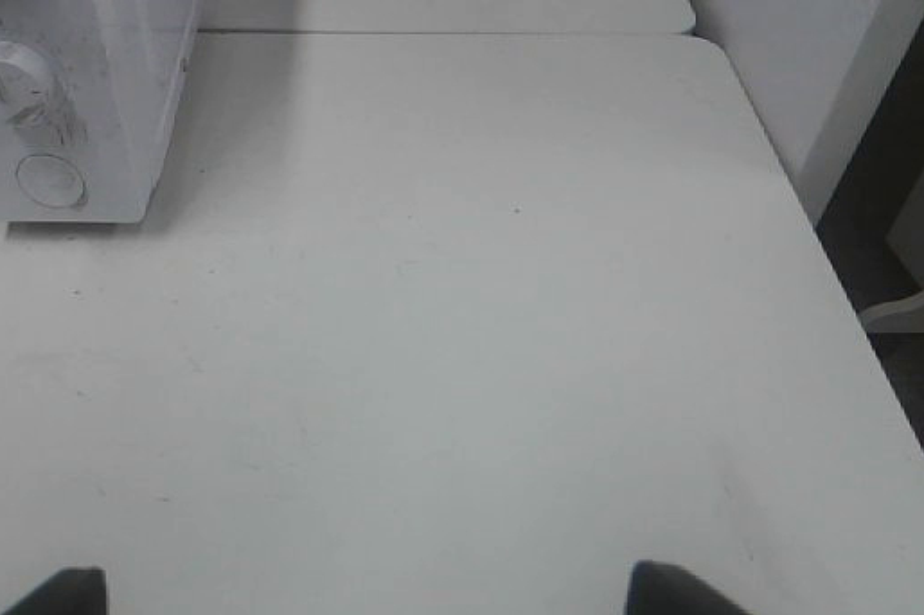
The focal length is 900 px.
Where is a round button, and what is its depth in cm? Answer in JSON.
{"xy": [51, 180], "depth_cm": 49.5}
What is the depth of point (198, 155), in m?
0.591
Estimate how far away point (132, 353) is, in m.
0.478
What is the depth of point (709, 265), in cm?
52.7
